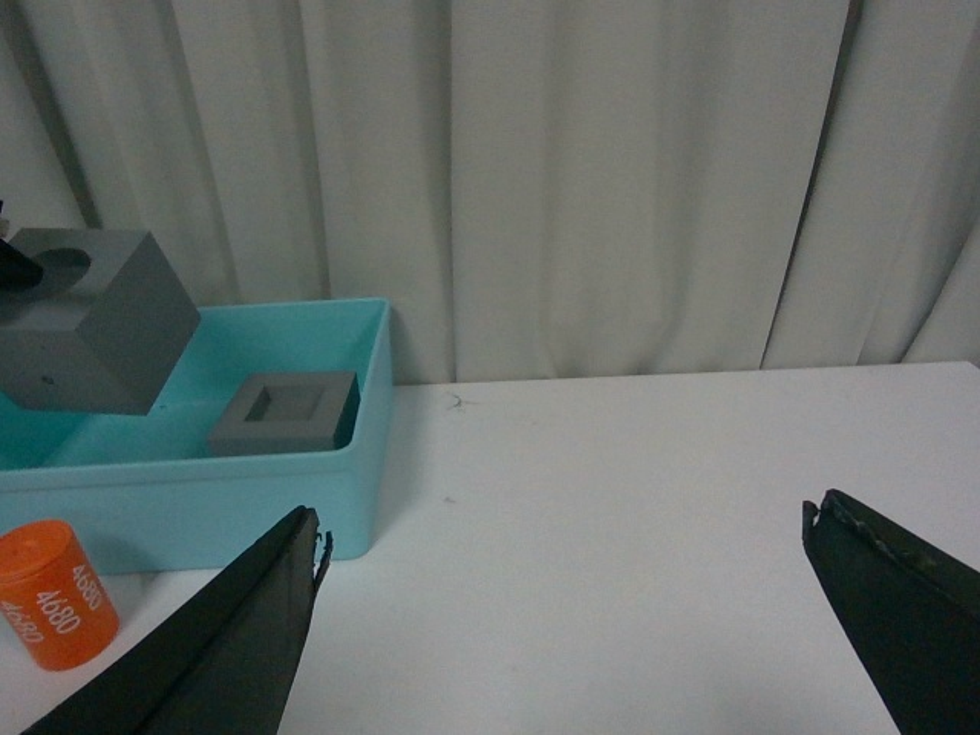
the square-recess cube at pixel x=280, y=412 forward distance from tips along the gripper's axis	309 mm
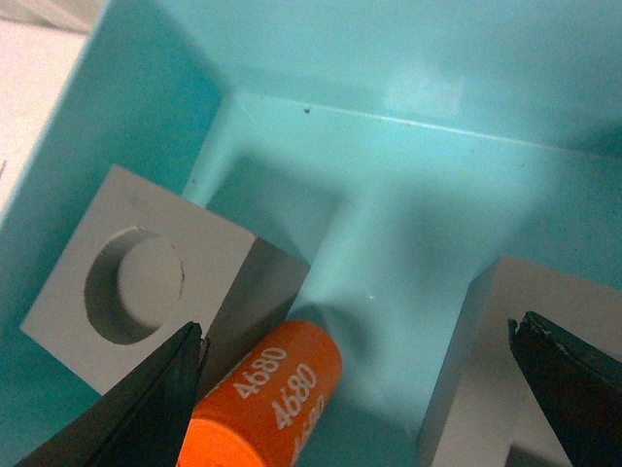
the cylinder at pixel x=256, y=420 forward distance from tips along the gripper's axis	16 mm
